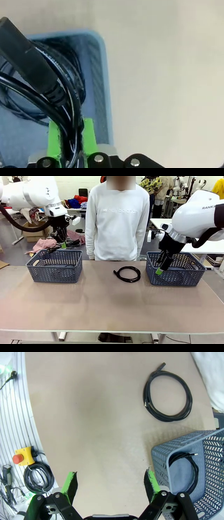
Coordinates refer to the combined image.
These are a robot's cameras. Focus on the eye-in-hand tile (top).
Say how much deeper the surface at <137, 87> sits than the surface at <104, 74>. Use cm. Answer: 15.1cm
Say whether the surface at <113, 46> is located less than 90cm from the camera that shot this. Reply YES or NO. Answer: YES
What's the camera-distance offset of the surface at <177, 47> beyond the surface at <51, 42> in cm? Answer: 6.3cm
